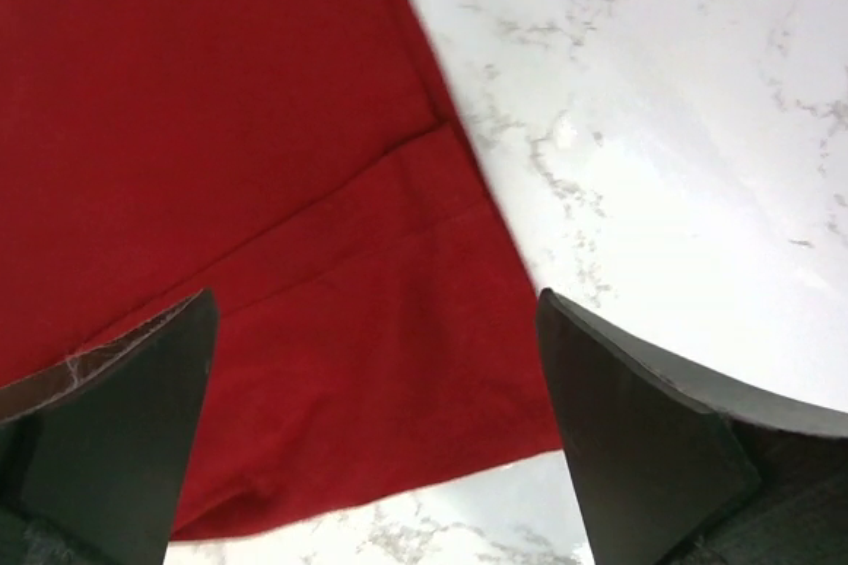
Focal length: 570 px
To reach the red cloth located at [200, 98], the hand has to go left.
Counting only the direction the gripper points, the red cloth is ahead of the jaw tips by 0.151 metres.
